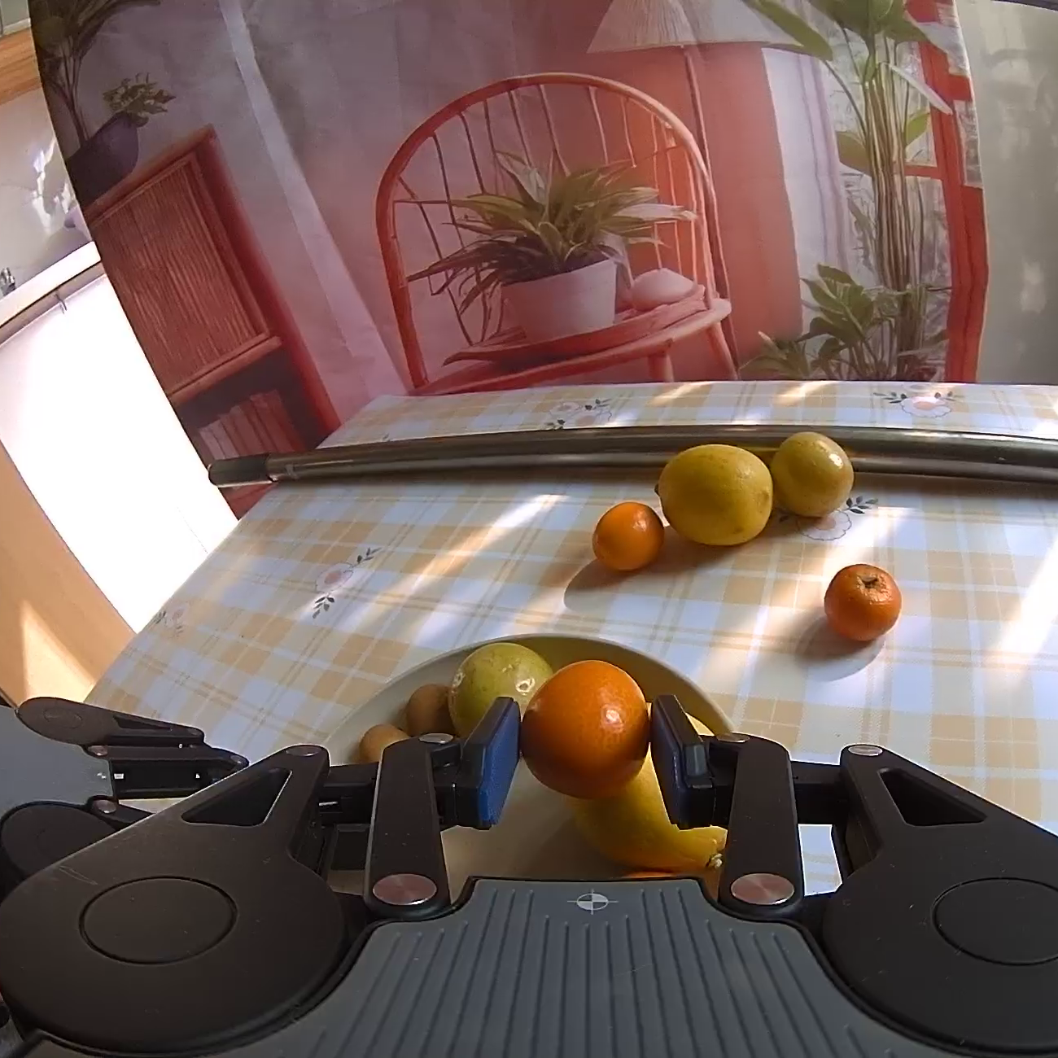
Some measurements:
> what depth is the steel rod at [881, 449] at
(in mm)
329 millimetres
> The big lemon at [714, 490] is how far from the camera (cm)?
30.3 centimetres
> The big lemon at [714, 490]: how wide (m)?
0.061 metres
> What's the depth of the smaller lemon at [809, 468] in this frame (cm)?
30.8 centimetres
